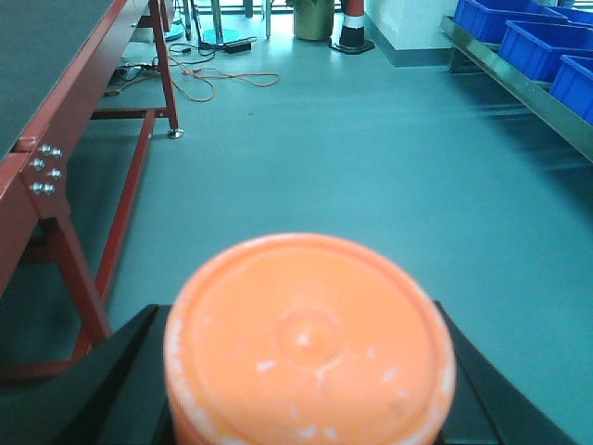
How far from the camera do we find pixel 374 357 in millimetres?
92

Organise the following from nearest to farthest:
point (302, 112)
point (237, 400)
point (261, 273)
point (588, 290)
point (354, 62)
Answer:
point (237, 400)
point (261, 273)
point (588, 290)
point (302, 112)
point (354, 62)

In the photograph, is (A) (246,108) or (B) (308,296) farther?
(A) (246,108)

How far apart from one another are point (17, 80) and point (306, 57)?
2.226m

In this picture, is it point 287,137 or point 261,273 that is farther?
point 287,137

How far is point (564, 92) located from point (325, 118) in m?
1.042

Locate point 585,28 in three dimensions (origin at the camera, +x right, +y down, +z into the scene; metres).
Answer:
(1.352, -0.793, 2.069)

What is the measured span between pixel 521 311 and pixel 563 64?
3.224 ft

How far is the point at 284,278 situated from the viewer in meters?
0.103

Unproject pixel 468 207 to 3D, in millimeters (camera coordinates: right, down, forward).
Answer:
(716, 17, 1806)

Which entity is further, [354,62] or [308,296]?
[354,62]

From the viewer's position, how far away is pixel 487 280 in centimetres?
152.4

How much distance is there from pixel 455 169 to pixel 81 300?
5.267 ft

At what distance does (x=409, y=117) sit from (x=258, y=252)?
2.368m

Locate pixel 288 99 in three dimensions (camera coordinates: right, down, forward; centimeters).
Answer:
(1.0, -56.3, 248.6)

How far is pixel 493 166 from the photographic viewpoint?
79.59 inches

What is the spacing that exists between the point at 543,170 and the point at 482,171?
27.6cm

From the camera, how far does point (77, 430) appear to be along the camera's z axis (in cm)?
7.6

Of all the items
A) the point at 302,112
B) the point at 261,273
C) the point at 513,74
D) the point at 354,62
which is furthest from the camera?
the point at 354,62

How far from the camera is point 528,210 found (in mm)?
1797

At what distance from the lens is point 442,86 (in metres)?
2.609

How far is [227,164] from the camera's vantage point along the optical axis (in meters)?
2.012

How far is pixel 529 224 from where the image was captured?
1735 mm
